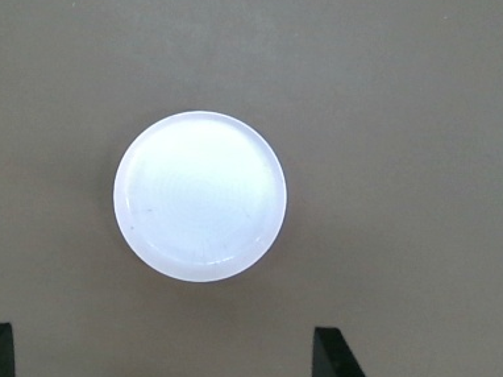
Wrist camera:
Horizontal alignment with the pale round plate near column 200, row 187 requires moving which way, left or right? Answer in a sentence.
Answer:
I'm going with right.
